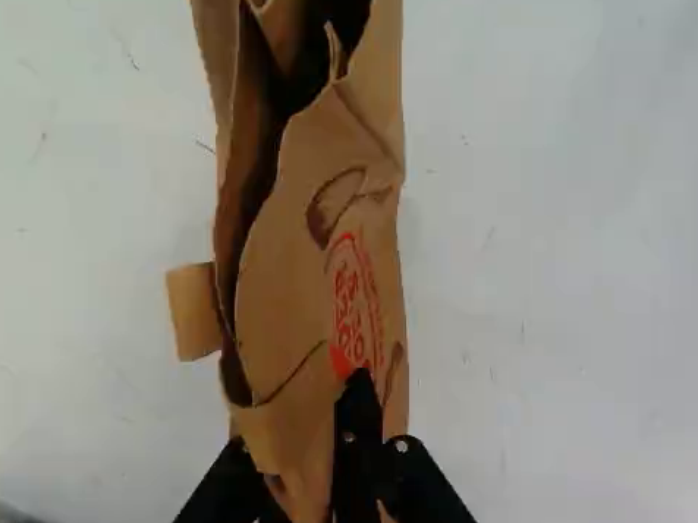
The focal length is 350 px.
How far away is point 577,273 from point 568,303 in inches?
1.66

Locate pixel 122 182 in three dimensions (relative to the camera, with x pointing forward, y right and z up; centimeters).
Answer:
(39.6, -26.1, 9.1)

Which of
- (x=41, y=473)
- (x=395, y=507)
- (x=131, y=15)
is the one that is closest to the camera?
(x=395, y=507)

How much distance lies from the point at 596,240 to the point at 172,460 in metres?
0.644

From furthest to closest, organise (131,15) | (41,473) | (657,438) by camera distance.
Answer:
1. (657,438)
2. (41,473)
3. (131,15)

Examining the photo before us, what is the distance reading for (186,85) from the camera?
1.286 feet

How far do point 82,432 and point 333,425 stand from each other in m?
0.498

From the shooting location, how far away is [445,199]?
0.446 metres

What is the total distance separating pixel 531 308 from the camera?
48.0 centimetres

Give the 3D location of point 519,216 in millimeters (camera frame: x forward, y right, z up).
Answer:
(460, 212, 54)

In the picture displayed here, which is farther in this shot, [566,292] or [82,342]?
[566,292]

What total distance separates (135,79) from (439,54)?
1.097 ft

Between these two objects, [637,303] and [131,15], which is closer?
[131,15]

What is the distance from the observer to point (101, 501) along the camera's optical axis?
1.443 feet

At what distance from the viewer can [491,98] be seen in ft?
1.431

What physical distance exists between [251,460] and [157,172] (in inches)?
15.15

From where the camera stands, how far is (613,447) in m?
0.528

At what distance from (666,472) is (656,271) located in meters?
0.342

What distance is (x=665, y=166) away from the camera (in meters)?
0.475

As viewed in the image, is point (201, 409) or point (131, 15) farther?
point (201, 409)

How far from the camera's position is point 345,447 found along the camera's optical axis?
0.119 metres

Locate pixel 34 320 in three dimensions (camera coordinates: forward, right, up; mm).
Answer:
(401, -394, -72)

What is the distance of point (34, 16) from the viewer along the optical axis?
36.3 centimetres
